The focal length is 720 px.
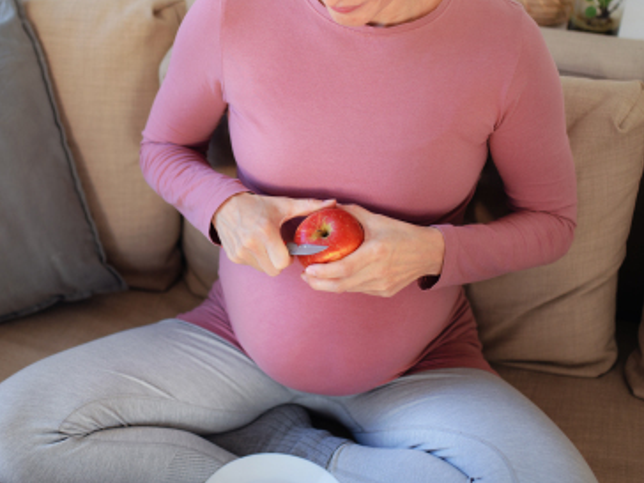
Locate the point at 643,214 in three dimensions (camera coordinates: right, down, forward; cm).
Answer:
(62, -5, 146)

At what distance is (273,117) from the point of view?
3.46 feet

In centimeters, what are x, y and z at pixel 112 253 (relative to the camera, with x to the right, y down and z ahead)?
(-43, 3, 145)

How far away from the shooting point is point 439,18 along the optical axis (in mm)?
1001

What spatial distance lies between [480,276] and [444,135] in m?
0.22

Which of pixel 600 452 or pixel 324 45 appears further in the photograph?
pixel 600 452

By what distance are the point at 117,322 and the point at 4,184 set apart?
0.36 metres

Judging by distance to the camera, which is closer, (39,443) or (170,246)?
(39,443)

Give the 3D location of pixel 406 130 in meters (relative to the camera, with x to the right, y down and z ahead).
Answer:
(0.12, -0.16, 1.02)

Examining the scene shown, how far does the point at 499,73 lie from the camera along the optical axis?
1.02 metres

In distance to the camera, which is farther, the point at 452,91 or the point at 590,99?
the point at 590,99

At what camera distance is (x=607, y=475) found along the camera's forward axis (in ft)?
4.01

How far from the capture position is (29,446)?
1033mm

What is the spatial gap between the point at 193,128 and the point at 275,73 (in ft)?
0.71

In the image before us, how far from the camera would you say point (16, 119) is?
1.25m

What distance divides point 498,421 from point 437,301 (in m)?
0.21

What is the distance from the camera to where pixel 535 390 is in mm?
1376

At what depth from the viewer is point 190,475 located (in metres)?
1.08

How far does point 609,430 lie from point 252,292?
0.67 m

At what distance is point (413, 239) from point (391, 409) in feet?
1.01

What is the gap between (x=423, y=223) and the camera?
1.12 metres
